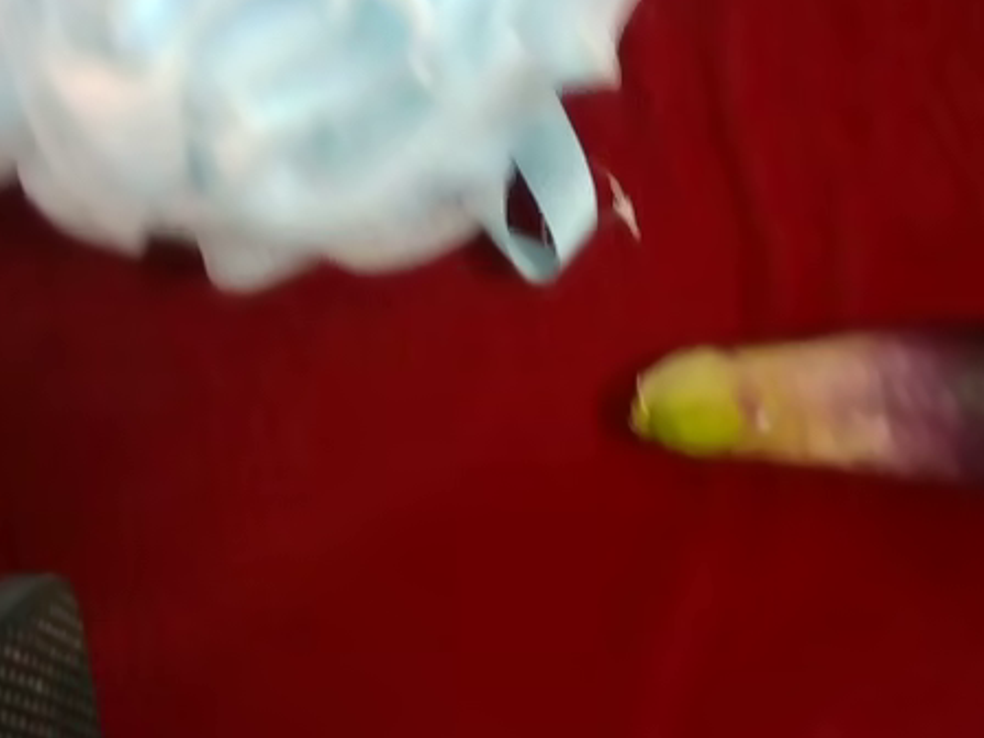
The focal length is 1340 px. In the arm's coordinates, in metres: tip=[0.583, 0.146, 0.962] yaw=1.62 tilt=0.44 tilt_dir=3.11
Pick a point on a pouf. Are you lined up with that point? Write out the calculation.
Pouf: at (249, 29)
Spot straight below the gripper: (585, 472)
Error right in the image ≈ -0.060 m
Error up in the image ≈ 0.089 m
Image right, in the arm's axes = (cos(yaw), sin(yaw)) = (cos(1.62), sin(1.62)) = (-0.049, 0.999)
Image up, in the arm's axes = (-sin(yaw), cos(yaw)) = (-0.999, -0.049)
Move = error right × image right + error up × image up = -0.060 × (-0.049, 0.999) + 0.089 × (-0.999, -0.049) = (-0.086, -0.064) m
Goal = tip + move = (0.583, 0.146) + (-0.086, -0.064) = (0.497, 0.082) m
Length of the move = √((-0.086)² + (-0.064)²) = 0.107 m
Lined up (within 0.02 m)? 0.107 ≥ 0.02, so no
